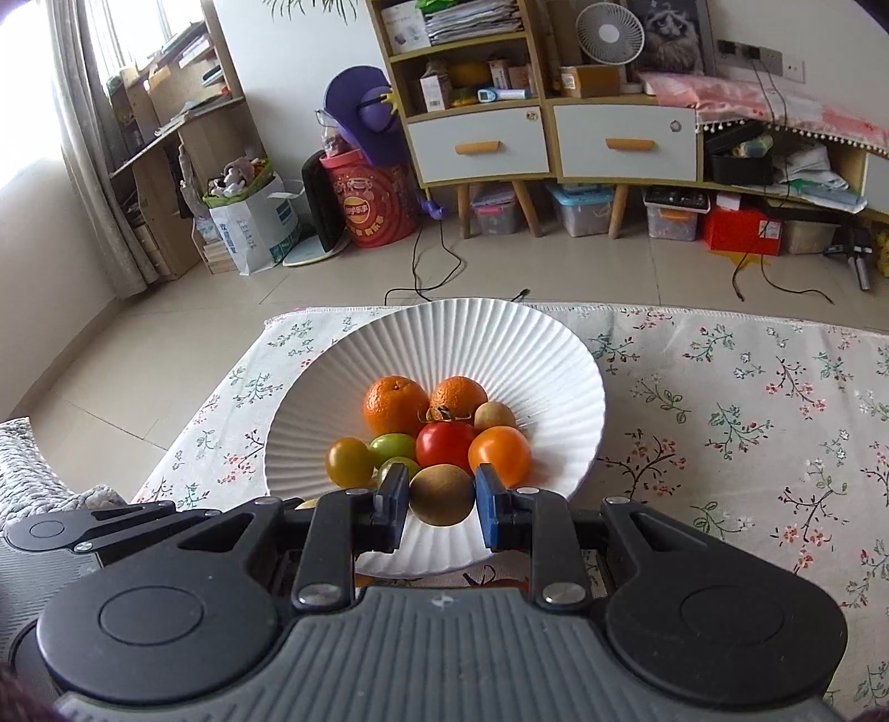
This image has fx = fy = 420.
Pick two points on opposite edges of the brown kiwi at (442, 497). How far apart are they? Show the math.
Real size ≈ 2.1 cm
Endpoints: (442, 464), (442, 526)
Size in the image = 526 - 464 = 62 px
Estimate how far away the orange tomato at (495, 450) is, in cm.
20.7
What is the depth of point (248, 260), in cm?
142.3
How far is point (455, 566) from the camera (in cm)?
16.3
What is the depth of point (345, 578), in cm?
6.0
